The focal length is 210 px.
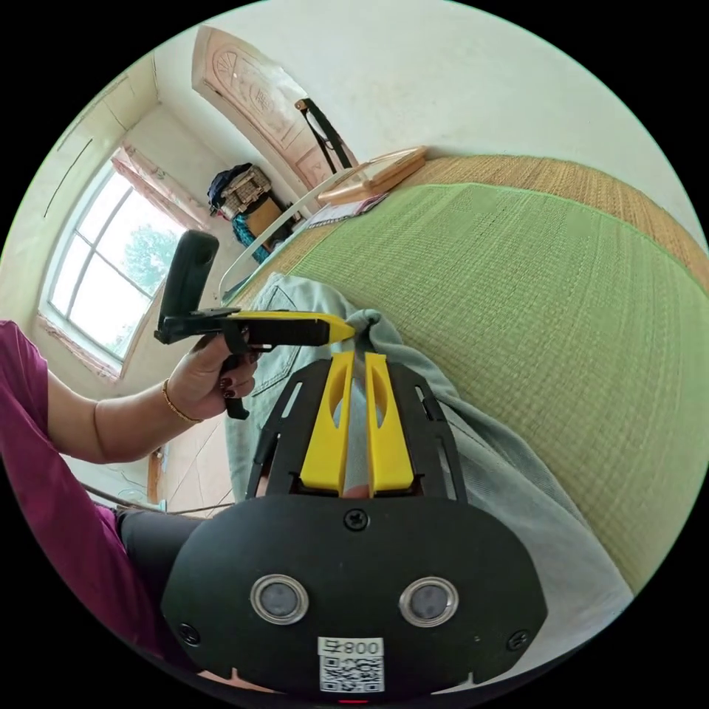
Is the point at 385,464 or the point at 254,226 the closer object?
the point at 385,464

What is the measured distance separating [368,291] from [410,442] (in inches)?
11.78

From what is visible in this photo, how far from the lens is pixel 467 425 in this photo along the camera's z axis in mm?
152

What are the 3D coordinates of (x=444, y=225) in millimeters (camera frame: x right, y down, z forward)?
(161, -248, 316)

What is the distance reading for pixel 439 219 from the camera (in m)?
0.330

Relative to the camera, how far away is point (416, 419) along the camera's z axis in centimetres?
7.9

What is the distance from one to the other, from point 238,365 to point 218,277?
301.3cm

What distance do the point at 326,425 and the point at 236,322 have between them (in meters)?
0.117

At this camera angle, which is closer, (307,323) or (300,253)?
(307,323)

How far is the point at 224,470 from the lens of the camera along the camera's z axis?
3.853 ft

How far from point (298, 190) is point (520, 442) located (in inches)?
87.88

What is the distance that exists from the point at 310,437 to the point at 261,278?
0.795 metres

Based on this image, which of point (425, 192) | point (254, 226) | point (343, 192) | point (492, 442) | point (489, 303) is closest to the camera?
point (492, 442)

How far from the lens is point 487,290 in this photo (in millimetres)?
217

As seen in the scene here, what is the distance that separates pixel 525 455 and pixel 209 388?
11.29 inches

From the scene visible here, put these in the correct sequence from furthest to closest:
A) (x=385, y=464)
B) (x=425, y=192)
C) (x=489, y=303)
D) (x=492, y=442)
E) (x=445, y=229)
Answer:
(x=425, y=192) → (x=445, y=229) → (x=489, y=303) → (x=492, y=442) → (x=385, y=464)

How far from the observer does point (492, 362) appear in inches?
7.11

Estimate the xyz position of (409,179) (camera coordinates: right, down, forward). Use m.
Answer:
(0.170, -0.584, 0.508)

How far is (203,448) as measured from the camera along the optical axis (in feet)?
4.807

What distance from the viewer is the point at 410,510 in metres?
0.046

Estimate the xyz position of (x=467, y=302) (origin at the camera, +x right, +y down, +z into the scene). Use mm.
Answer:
(134, -70, 226)

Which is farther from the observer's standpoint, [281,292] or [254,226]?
[254,226]

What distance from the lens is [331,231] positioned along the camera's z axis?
57.6cm
